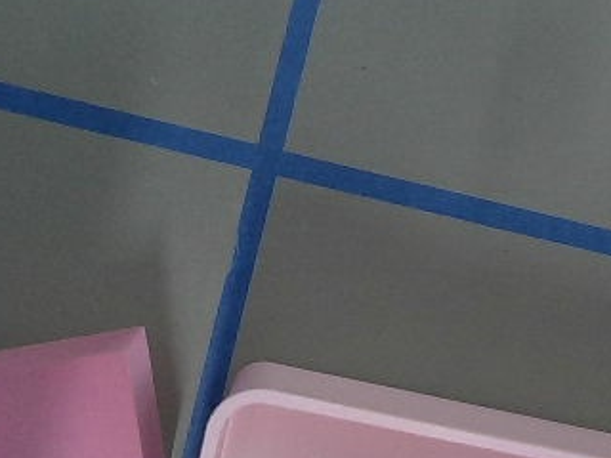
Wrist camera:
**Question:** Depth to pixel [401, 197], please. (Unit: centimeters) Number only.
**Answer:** 34.9

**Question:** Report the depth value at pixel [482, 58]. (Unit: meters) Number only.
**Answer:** 0.350

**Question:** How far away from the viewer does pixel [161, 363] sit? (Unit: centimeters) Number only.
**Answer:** 34.2

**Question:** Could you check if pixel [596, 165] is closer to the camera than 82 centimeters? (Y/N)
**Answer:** Y.

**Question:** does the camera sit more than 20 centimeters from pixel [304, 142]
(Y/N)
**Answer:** Y.

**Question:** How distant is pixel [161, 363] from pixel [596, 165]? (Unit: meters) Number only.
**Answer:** 0.190

